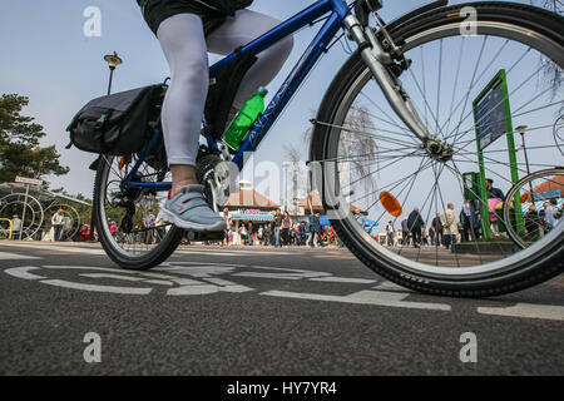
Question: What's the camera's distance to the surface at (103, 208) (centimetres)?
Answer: I'd say 183.6 centimetres.

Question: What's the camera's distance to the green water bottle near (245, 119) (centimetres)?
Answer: I'd say 141.8 centimetres.

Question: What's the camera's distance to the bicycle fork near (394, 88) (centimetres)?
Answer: I'd say 115.0 centimetres.

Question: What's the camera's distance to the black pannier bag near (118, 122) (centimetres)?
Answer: I'd say 143.3 centimetres.

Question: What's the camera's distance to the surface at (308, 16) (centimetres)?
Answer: I'd say 132.6 centimetres.

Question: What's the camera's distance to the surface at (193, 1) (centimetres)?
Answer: I'd say 127.3 centimetres.

